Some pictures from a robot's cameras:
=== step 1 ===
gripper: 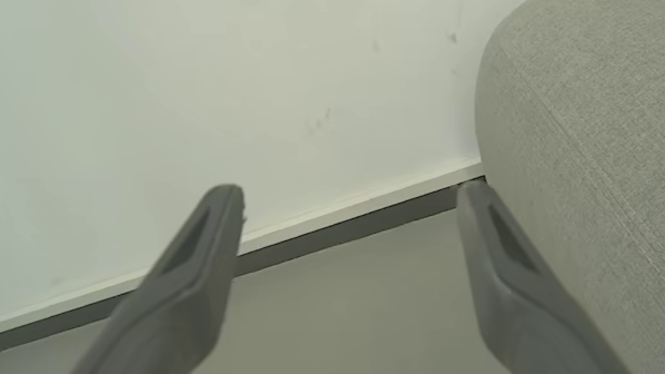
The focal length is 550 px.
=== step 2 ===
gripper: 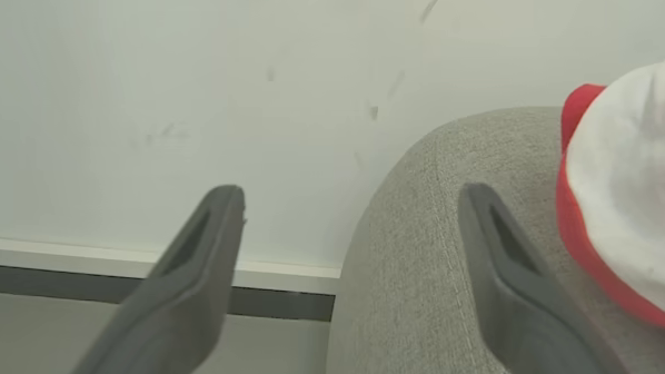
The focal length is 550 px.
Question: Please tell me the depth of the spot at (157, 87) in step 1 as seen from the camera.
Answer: 67.6 cm.

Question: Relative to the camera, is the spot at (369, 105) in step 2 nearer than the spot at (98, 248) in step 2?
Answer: Yes.

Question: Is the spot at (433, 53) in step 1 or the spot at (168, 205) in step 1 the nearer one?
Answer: The spot at (433, 53) in step 1.

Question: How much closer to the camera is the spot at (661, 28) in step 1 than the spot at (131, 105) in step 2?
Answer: 13.6 cm.

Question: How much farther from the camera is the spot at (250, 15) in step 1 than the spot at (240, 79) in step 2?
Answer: 17.7 cm.

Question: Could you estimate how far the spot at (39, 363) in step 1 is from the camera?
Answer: 88.3 cm.

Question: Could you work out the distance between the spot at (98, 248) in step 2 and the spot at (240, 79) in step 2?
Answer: 23.4 cm.

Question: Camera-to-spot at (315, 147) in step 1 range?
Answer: 72.5 cm.

